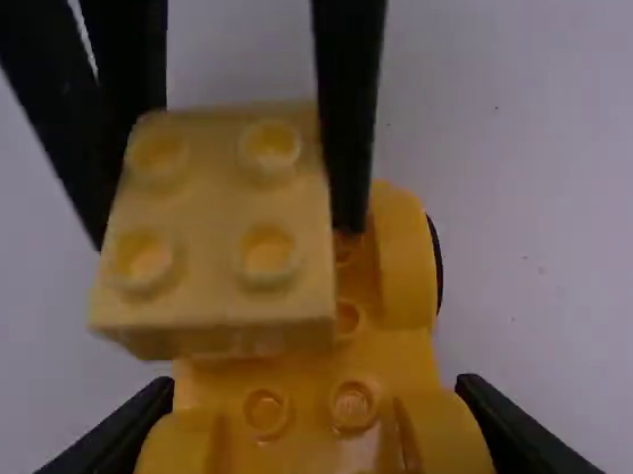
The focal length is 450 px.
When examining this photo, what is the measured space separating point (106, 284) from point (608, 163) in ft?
0.481

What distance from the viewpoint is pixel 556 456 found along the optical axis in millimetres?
60

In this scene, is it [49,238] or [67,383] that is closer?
[67,383]

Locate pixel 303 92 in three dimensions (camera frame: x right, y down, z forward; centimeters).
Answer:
(-0.5, -5.3, 16.4)

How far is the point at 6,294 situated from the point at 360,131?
0.118 meters

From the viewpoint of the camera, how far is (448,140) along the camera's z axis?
14.7 cm

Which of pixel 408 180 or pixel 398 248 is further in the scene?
pixel 408 180

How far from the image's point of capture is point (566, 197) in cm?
13.2

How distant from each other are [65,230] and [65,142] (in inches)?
3.43

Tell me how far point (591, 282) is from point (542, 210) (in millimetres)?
25

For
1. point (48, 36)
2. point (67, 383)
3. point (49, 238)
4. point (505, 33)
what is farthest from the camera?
point (505, 33)

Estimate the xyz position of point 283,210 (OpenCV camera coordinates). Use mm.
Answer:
(-5, -4, 63)

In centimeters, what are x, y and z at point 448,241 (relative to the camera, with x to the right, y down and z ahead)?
(3.7, 0.1, 12.6)

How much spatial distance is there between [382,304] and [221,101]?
10.9cm

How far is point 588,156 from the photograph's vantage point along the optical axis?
0.460 feet

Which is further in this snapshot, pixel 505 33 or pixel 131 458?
pixel 505 33

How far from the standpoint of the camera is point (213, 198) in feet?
0.212

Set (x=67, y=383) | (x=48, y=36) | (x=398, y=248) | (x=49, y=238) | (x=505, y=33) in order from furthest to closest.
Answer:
(x=505, y=33)
(x=49, y=238)
(x=67, y=383)
(x=398, y=248)
(x=48, y=36)

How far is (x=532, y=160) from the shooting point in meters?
0.141

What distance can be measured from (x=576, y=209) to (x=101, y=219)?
12.5 centimetres

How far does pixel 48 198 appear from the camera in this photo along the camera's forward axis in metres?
0.144

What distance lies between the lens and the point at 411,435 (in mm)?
71

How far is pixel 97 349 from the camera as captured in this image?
0.376ft
